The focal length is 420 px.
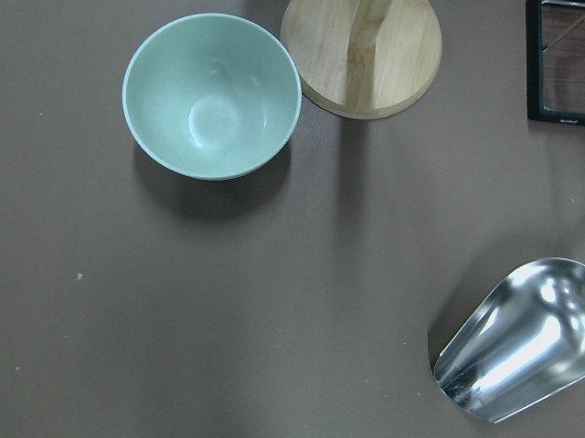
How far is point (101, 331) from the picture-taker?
13.41 inches

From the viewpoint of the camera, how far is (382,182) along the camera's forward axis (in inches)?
14.81

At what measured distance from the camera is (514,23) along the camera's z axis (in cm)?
41.2

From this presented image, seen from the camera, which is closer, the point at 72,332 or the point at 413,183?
the point at 72,332

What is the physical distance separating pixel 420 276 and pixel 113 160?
0.925 feet

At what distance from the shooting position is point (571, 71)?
0.40m

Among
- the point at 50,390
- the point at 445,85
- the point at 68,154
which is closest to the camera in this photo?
the point at 50,390

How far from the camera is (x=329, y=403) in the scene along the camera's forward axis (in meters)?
0.34

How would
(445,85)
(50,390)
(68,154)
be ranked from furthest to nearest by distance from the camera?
(445,85) > (68,154) > (50,390)

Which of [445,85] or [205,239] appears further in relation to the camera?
[445,85]

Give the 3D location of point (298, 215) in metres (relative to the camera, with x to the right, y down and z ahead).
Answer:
(0.004, -0.002, 0.366)

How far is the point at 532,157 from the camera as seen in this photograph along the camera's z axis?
38.9 centimetres

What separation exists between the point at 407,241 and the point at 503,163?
11.7cm

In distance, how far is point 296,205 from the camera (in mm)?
368

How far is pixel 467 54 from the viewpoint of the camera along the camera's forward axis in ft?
1.32

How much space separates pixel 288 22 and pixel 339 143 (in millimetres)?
121

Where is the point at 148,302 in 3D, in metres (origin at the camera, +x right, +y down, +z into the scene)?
(-0.119, 0.070, 0.347)

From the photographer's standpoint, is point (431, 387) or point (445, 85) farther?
point (445, 85)

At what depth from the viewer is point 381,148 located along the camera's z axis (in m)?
0.38

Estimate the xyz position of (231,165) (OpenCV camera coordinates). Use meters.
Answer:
(-0.051, -0.043, 0.347)

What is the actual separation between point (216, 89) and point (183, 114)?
0.04 m

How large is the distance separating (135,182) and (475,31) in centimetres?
34.8

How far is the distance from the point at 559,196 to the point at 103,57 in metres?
0.43
